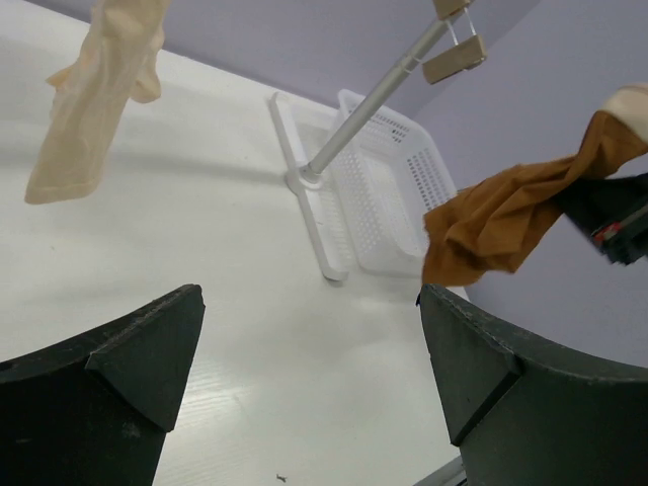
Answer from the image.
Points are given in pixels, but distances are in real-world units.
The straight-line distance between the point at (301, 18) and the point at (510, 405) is 71.0 centimetres.
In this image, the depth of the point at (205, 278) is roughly 45.9 centimetres.
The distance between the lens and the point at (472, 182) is 86.9 centimetres.
